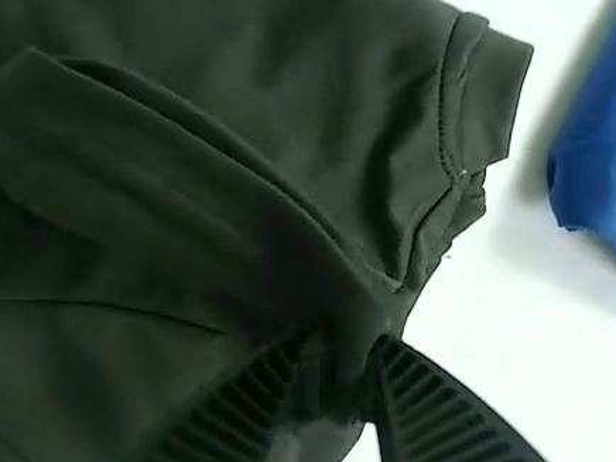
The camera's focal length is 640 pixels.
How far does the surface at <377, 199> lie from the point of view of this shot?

20.6 centimeters

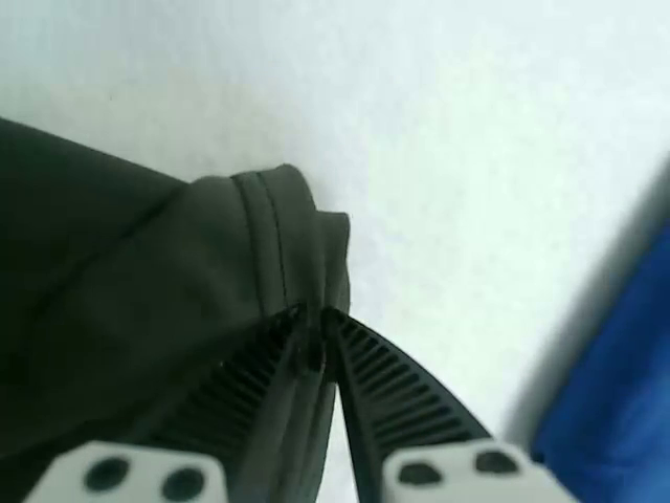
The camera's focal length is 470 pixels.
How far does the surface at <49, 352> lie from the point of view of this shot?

13.0 centimeters

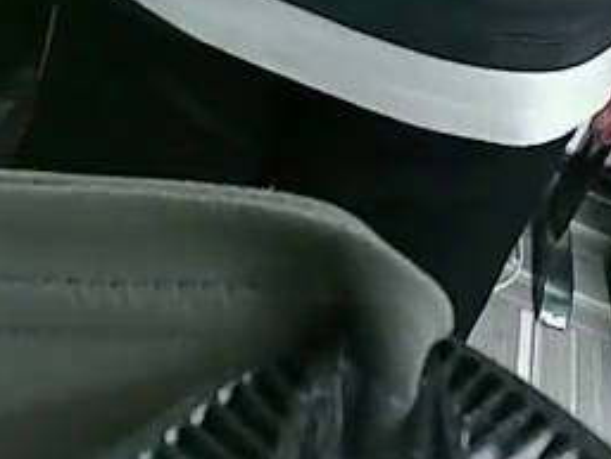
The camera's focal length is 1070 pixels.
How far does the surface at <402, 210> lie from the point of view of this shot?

70.7 centimeters

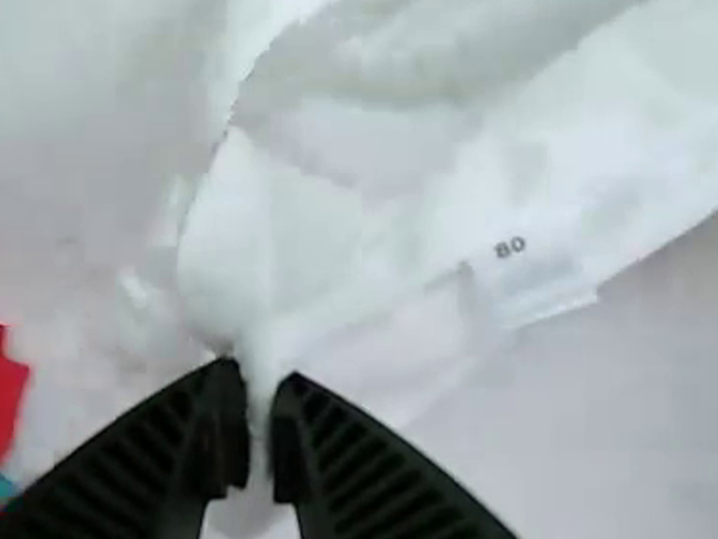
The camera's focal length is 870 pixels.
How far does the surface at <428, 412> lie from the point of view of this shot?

26.9 centimeters

